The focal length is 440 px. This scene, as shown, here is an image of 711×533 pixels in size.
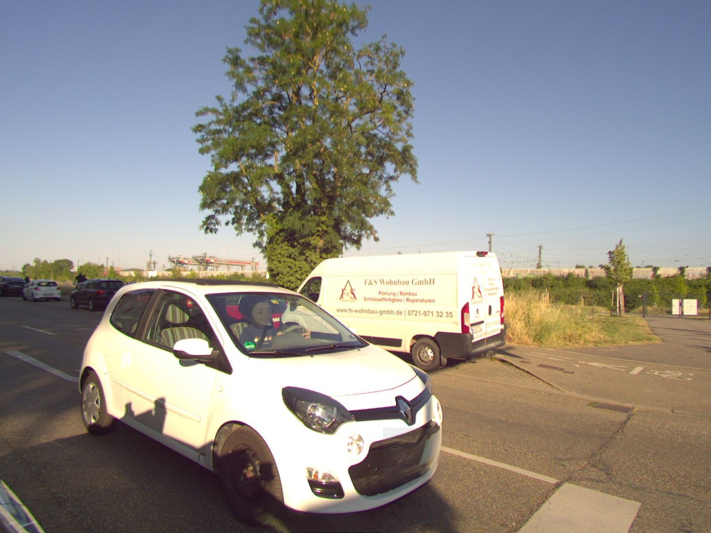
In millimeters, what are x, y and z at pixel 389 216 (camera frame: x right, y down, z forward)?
(1673, -2401, 22114)

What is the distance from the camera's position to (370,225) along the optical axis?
22085 millimetres

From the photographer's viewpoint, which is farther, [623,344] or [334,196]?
[334,196]

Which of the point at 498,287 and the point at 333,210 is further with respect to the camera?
the point at 333,210

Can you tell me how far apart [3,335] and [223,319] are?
9474 mm

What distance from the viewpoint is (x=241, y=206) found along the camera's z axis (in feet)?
80.9

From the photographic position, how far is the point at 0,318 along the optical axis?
16.6 meters

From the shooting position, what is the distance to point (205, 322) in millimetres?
4745

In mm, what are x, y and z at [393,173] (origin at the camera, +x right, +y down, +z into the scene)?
(2202, -5235, 25688)

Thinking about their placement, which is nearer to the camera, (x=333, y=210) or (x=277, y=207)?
(x=333, y=210)

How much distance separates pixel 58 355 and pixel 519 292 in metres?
13.0

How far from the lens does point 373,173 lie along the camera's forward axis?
22937 mm

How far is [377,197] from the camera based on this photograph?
20.0m

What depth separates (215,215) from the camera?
21932 mm

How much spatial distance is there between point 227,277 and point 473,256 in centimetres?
613

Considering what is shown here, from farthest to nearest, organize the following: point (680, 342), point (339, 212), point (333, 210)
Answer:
1. point (333, 210)
2. point (339, 212)
3. point (680, 342)

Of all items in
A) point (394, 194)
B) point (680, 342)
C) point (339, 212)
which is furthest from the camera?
point (394, 194)

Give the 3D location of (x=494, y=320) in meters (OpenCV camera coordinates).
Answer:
(3.05, 1.15, 9.83)

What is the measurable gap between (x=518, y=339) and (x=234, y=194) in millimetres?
15707

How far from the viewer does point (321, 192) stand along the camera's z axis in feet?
66.6

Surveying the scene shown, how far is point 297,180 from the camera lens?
871 inches

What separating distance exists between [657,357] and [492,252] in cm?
527

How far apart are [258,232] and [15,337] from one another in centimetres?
1364
